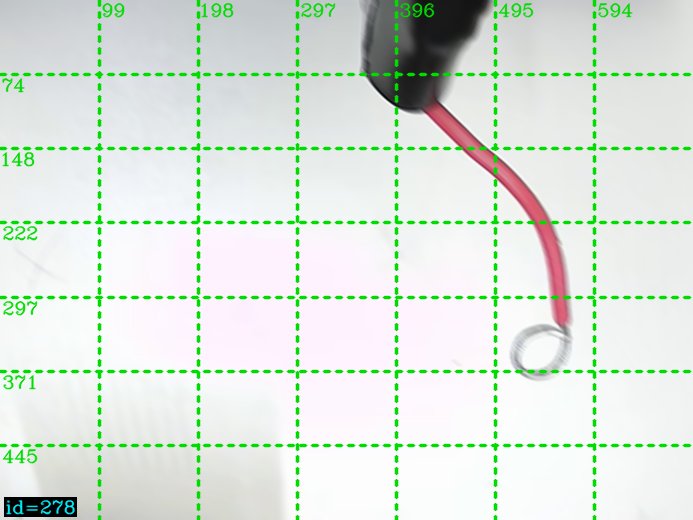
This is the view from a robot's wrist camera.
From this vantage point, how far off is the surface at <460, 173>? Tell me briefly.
The distance between the lens and the surface at <460, 173> is 25.1 centimeters.
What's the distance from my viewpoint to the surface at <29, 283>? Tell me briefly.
From the viewpoint of this photo, the surface at <29, 283> is 25.7 centimeters away.
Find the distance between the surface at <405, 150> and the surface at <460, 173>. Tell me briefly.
The surface at <405, 150> and the surface at <460, 173> are 1.8 centimeters apart.
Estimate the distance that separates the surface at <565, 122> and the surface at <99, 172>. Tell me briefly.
Measured in 3D, the distance from the surface at <565, 122> to the surface at <99, 172> is 13.9 centimeters.
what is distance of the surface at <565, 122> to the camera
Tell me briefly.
Relative to the camera, the surface at <565, 122> sits at a depth of 24.6 centimeters.
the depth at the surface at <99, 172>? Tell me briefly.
The distance from the camera to the surface at <99, 172> is 24.4 centimeters.
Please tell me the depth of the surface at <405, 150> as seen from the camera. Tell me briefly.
The depth of the surface at <405, 150> is 24.8 centimeters.
